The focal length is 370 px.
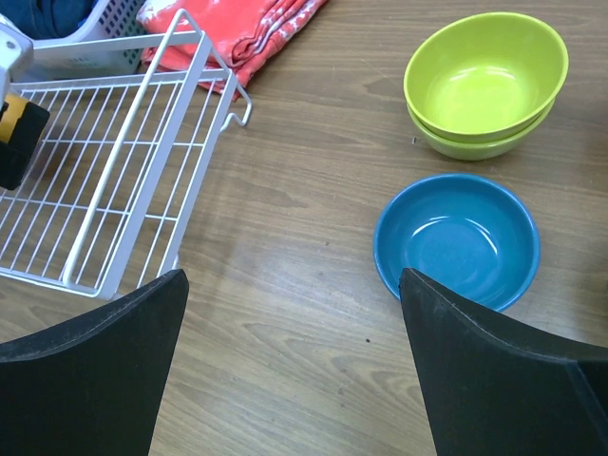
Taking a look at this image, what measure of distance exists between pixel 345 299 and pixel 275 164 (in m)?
0.167

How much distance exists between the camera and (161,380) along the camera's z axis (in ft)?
0.403

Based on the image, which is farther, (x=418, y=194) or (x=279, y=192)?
(x=279, y=192)

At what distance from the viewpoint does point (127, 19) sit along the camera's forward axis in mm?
491

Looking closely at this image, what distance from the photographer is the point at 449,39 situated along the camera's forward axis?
31.0 centimetres

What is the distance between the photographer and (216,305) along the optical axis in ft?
1.208

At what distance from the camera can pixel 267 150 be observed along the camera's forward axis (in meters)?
0.417

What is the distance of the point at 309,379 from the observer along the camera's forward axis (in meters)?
0.316

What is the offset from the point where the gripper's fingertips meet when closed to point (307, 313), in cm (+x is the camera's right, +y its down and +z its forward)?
(0.7, 5.5, 18.8)

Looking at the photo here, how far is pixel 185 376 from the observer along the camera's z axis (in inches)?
13.83

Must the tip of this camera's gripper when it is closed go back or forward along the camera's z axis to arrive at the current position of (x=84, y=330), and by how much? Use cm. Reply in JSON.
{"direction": "back", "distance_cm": 6.1}

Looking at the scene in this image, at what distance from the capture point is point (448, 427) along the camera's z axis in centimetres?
10.0

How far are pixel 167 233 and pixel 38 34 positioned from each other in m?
0.331

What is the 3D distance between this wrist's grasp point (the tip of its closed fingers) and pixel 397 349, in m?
0.190

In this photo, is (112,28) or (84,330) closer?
(84,330)

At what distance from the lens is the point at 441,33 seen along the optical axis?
1.005 ft

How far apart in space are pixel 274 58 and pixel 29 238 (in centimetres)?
39.8

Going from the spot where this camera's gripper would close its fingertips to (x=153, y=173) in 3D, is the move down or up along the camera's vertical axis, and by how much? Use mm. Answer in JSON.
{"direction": "up", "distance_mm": 67}

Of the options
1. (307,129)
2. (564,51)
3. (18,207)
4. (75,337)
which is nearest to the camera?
(75,337)

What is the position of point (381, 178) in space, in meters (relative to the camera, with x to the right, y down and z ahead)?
(0.072, -0.050, 0.362)

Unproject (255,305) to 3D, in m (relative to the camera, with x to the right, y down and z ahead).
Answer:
(-0.049, 0.072, 0.356)

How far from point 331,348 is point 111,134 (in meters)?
0.421

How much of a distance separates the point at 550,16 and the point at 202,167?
1.241 ft

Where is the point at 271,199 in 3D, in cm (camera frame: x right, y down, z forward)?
(-3.7, -3.3, 39.2)

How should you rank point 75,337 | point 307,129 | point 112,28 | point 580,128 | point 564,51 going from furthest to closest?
point 112,28 > point 307,129 > point 580,128 > point 564,51 > point 75,337

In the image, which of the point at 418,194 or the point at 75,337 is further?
the point at 418,194

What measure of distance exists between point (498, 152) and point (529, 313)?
127mm
